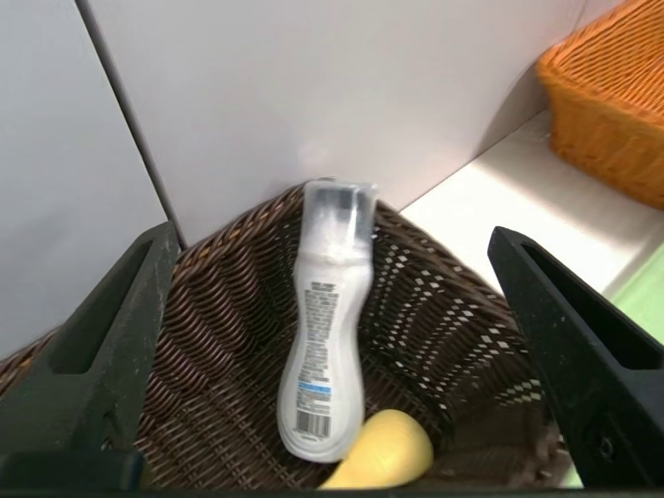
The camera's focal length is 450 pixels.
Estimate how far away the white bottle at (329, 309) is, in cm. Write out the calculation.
Actual size: about 15.5 cm
Edges: (315, 462), (342, 182)
Size in pixels = sqrt((342 - 315)^2 + (462 - 182)^2) = 281 px
Distance = focal length * actual size / size in pixels = 450 * 15.5 / 281 = 24.8 cm
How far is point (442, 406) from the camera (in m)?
0.280
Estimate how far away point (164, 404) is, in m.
0.285
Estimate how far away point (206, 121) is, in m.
0.222
